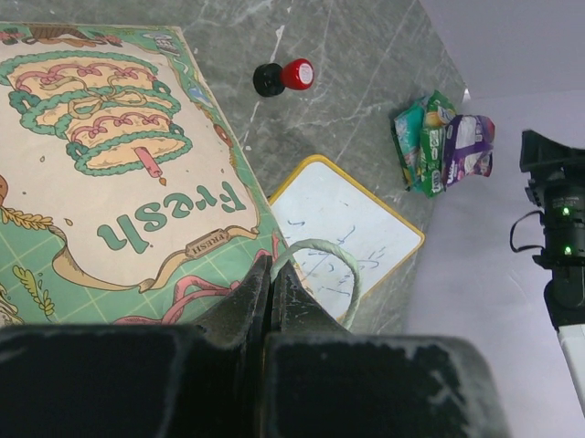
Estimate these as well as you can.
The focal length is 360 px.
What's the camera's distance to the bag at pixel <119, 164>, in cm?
20.5cm.
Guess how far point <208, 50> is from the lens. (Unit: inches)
16.1in.
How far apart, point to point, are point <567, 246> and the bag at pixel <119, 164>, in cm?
55.3cm.
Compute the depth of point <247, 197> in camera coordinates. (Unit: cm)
26.1cm.
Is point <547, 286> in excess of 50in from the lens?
No.
